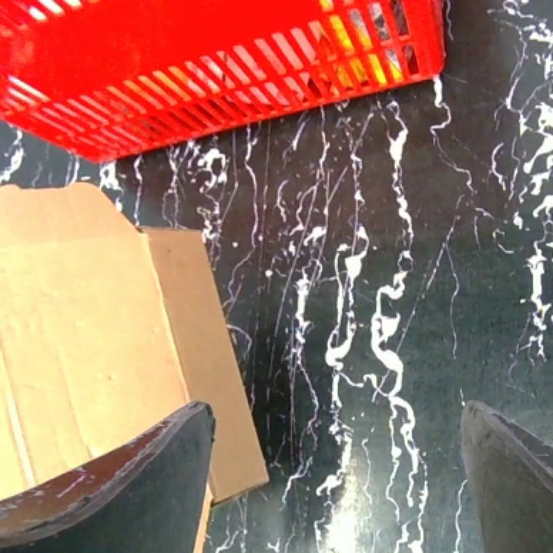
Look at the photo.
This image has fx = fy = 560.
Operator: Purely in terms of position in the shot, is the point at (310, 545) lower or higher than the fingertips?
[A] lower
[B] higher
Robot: [A]
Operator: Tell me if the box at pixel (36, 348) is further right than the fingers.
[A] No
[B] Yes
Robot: [A]
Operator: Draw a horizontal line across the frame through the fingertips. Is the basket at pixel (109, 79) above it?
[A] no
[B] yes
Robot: [B]
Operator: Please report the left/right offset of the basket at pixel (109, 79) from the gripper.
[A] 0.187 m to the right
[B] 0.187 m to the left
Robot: [B]
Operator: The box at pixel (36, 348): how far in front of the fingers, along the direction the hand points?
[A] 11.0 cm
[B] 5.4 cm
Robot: [A]
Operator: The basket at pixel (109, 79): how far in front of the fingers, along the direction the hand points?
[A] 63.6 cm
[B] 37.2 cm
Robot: [B]
